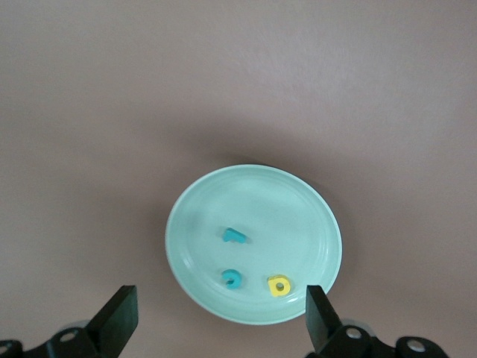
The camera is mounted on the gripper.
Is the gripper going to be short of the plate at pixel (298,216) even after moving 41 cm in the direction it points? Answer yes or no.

No.

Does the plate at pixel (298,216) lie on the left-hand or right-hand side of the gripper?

Going by the photo, right.

